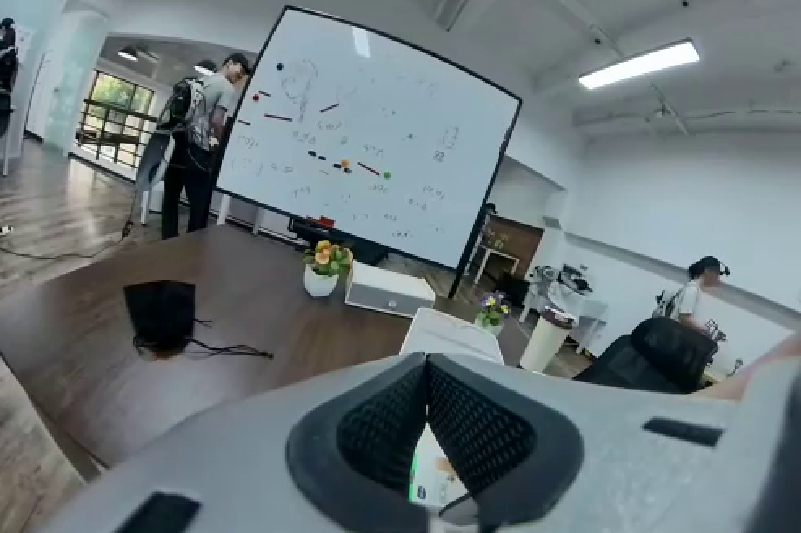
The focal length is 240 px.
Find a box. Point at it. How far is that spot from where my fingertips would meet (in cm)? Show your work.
Where the fingertips would meet: pixel (435, 347), depth ≈ 11.0 cm
Box: pixel (378, 290), depth ≈ 63.1 cm
Ahead = object depth - fingertip depth = 63.1 - 11.0 = 52.1 cm
Right of the fingertips ≈ -11.5 cm
Down from the fingertips ≈ 9.3 cm
Total distance = sqrt(ahead^2 + right^2 + down^2) = sqrt(52.1^2 + (-11.5)^2 + 9.3^2) = 54.2 cm
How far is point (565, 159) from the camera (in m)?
3.53
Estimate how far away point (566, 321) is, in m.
0.53
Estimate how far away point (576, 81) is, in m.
2.52
